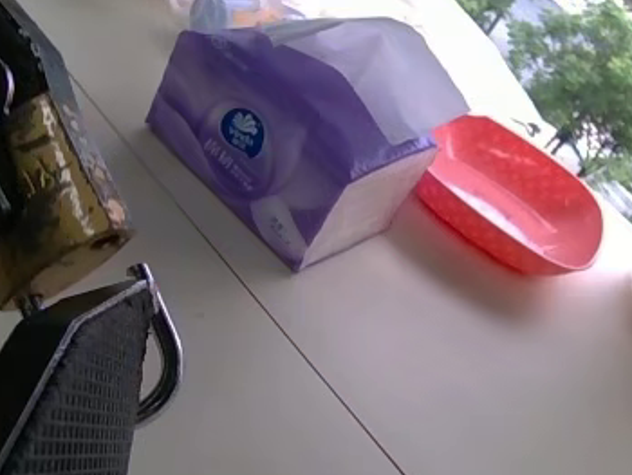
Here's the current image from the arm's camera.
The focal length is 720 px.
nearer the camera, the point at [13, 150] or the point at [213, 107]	the point at [13, 150]
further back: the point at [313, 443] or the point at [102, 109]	the point at [102, 109]
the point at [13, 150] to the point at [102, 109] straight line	11 inches
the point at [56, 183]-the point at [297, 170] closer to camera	the point at [56, 183]
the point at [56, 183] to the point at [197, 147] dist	9 inches
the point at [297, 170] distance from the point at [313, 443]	5 inches
